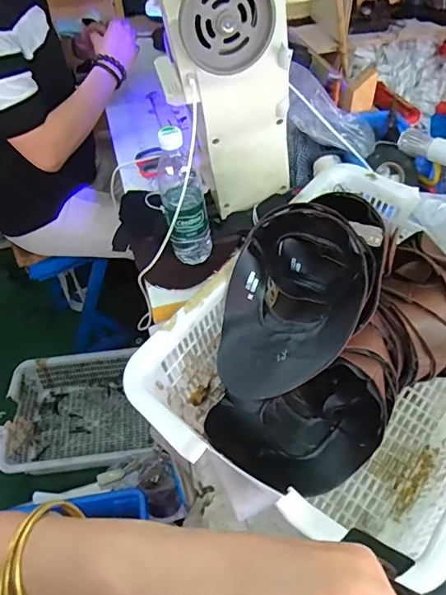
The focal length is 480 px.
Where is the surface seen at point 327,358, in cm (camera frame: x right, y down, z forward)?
(10.6, 6.2, 48.5)

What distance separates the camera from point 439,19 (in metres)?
2.241

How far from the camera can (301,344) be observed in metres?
0.514

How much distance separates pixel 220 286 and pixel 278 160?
335 mm

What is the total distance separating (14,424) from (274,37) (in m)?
1.208

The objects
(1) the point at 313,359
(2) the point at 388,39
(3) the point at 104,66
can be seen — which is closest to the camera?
(1) the point at 313,359

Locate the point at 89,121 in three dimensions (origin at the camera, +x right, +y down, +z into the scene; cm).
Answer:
(-27.6, -36.3, 98.7)

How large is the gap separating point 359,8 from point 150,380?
7.166 ft

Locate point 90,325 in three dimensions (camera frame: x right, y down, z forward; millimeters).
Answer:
(-409, 88, 1478)

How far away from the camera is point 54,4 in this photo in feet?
5.648

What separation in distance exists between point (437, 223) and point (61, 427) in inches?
46.45

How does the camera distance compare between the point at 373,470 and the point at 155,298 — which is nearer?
the point at 373,470

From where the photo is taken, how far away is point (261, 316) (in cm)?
56.3

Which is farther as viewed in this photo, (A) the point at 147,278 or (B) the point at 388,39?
(B) the point at 388,39

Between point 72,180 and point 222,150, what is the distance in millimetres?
475

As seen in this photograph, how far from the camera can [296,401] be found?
593mm

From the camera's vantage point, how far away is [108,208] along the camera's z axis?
1174 mm

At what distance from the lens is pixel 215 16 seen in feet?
1.876

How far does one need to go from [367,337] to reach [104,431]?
105.0 centimetres

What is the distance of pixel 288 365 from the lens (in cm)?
50.1

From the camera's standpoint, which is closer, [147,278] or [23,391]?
[147,278]

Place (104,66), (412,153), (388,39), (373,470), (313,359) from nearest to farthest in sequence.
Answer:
(313,359), (373,470), (412,153), (104,66), (388,39)

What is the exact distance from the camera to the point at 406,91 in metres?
2.060
